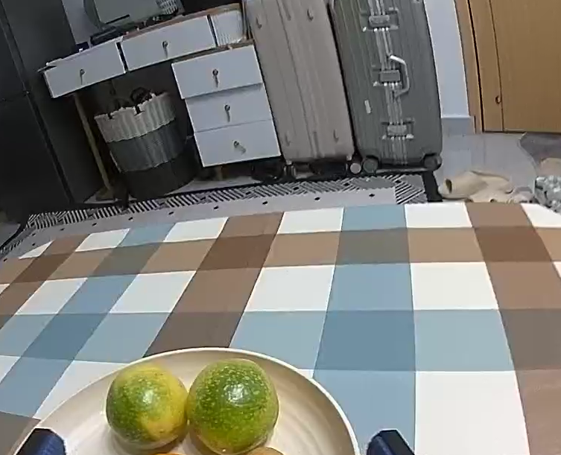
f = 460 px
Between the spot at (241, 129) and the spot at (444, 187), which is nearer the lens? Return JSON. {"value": "spot at (444, 187)"}
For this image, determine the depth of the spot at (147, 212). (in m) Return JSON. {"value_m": 2.08}
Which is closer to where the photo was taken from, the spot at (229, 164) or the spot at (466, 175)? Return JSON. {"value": "spot at (466, 175)"}
